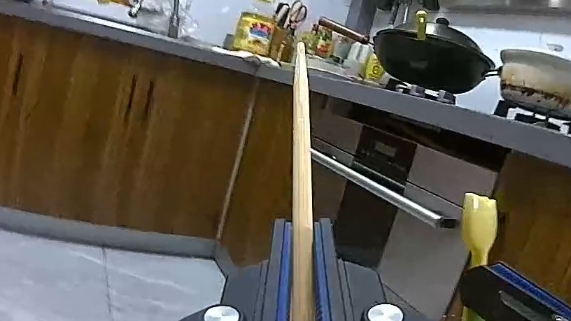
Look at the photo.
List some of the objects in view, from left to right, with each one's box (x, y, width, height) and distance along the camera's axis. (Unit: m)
1. yellow can: [234, 12, 42, 44], 1.820 m
2. black wok: [319, 10, 179, 84], 1.092 m

